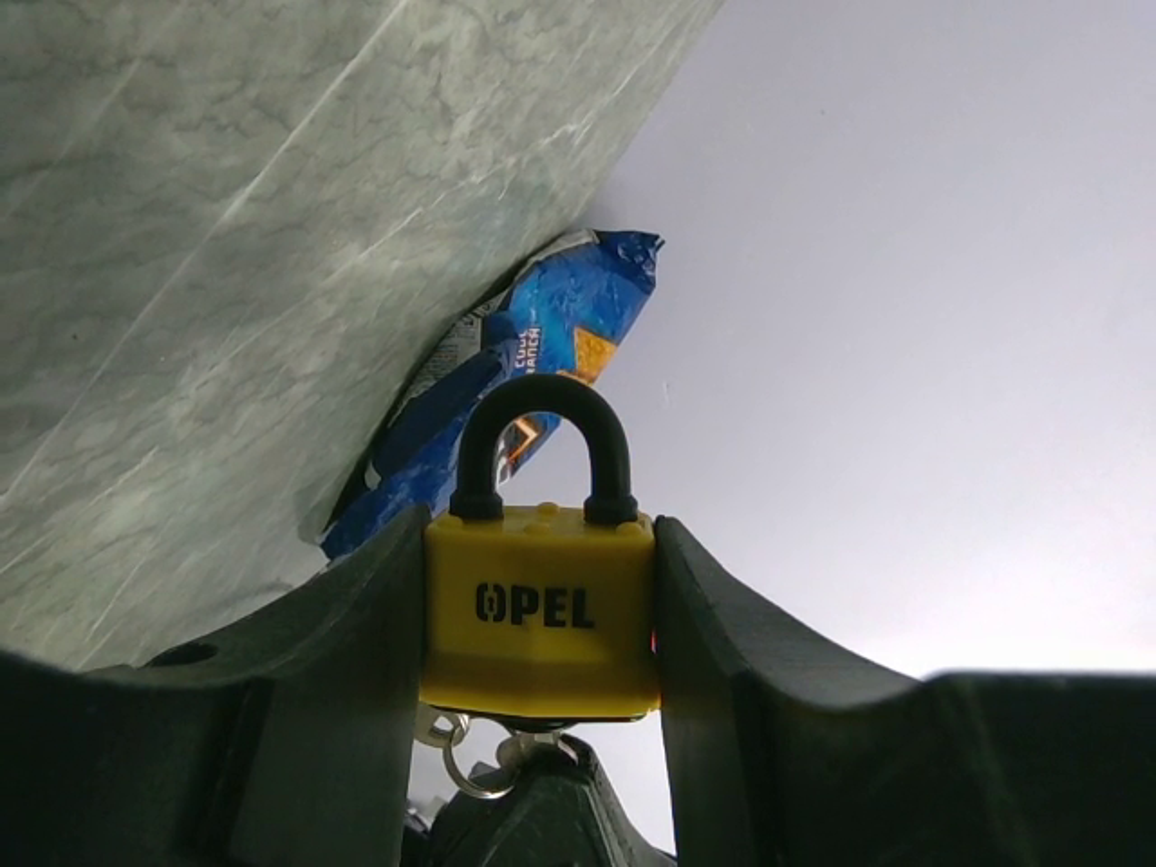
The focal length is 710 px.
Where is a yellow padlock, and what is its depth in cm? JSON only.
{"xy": [539, 591], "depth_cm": 12.6}
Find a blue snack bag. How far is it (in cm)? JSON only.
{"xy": [564, 315], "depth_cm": 47.0}
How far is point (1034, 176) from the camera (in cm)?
54.3
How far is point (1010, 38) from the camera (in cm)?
52.4
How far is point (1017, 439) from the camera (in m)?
0.589
